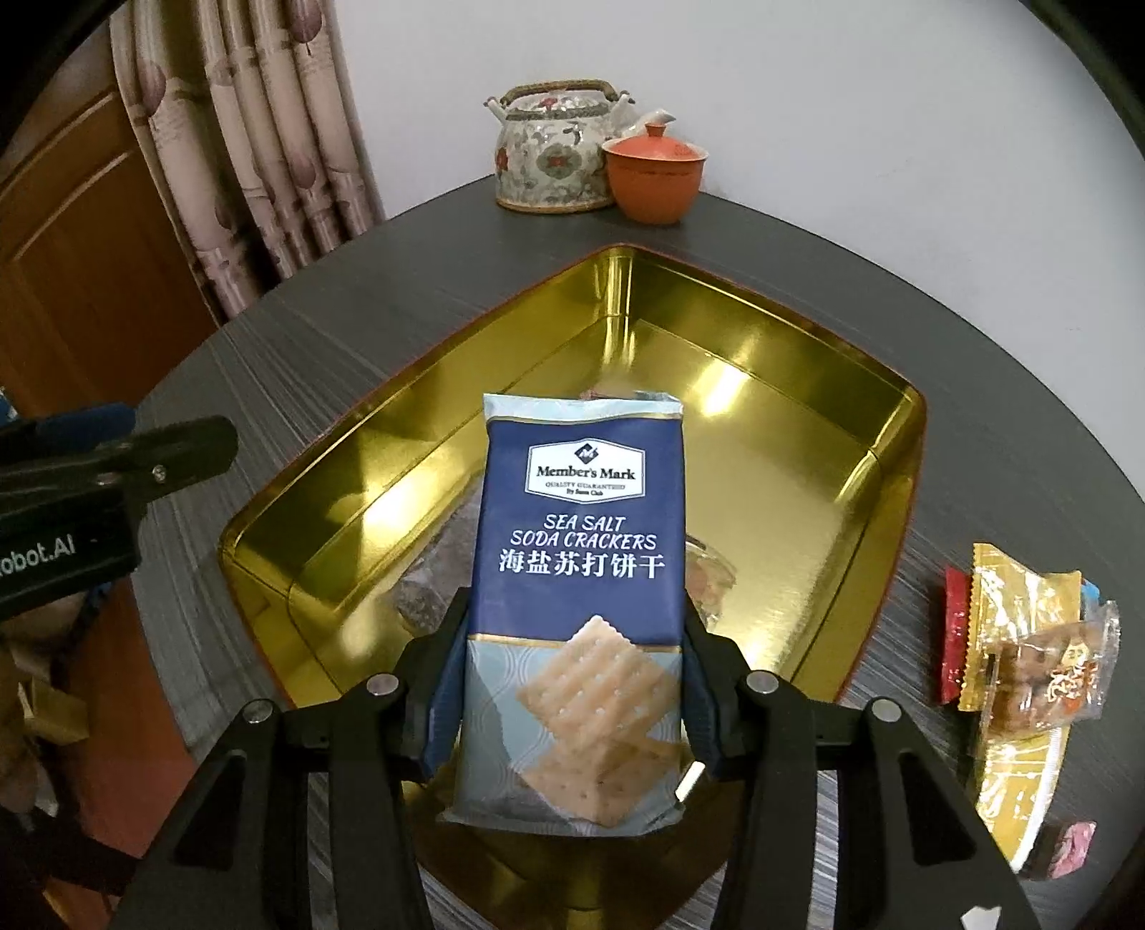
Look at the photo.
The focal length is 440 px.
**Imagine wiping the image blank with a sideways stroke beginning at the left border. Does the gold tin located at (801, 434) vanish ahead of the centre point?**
no

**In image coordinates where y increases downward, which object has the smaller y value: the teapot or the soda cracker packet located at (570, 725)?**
the teapot

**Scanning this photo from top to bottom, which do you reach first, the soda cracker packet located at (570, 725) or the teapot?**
the teapot

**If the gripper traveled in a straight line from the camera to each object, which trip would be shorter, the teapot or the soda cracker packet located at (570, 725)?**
the soda cracker packet

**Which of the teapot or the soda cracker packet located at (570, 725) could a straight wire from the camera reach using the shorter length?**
the soda cracker packet

